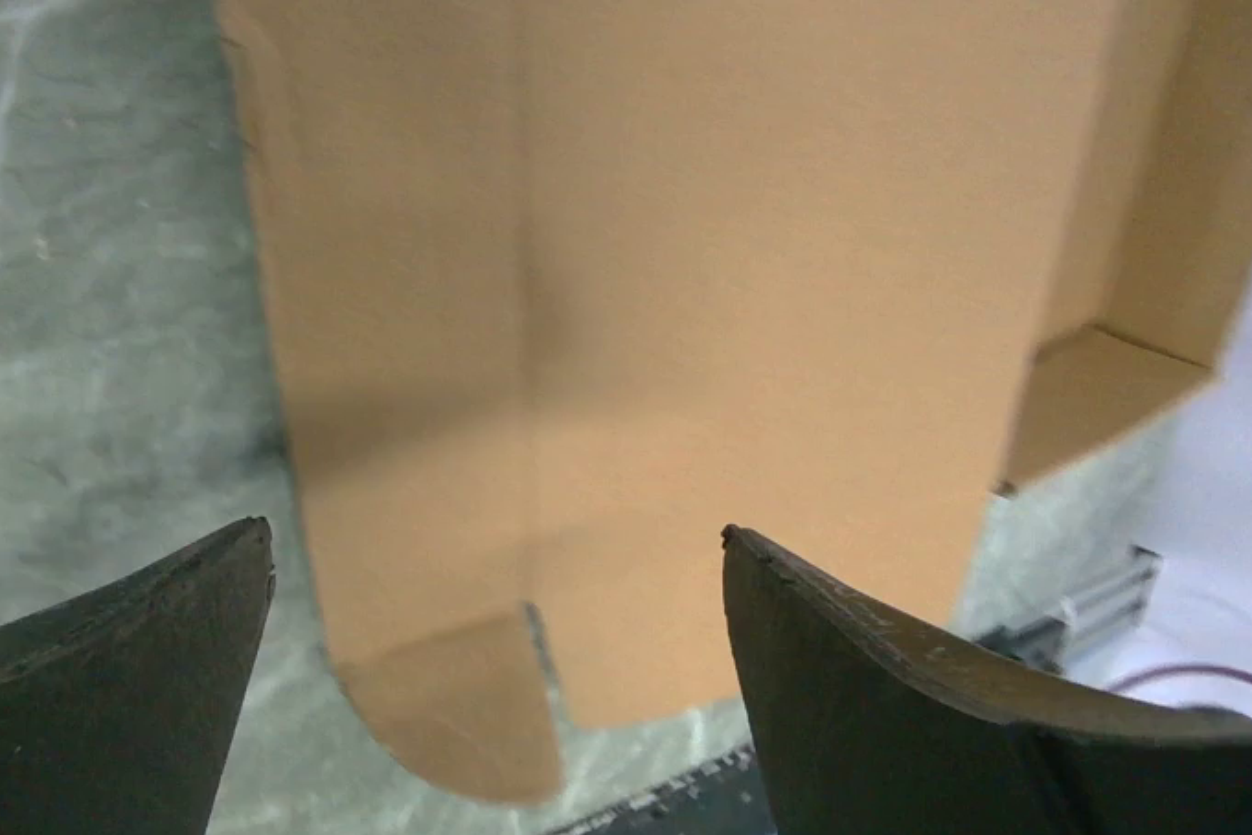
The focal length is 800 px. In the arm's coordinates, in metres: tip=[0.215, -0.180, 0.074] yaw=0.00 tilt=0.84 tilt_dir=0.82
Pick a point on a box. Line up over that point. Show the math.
Box: at (716, 258)
Where the gripper would land: (360, 458)
Error right in the picture ≈ 0.088 m
Error up in the picture ≈ 0.046 m
Picture right, in the arm's axes = (cos(yaw), sin(yaw)) = (cos(0.00), sin(0.00)) = (1.000, 0.000)
Picture up, in the arm's axes = (-sin(yaw), cos(yaw)) = (0.000, 1.000)
Move = error right × picture right + error up × picture up = 0.088 × (1.000, 0.000) + 0.046 × (0.000, 1.000) = (0.088, 0.046) m
Target = tip + move = (0.215, -0.180) + (0.088, 0.046) = (0.303, -0.134) m
Distance to move = √(0.088² + 0.046²) = 0.099 m
Lined up already (within 0.02 m)? 0.099 ≥ 0.02, so no
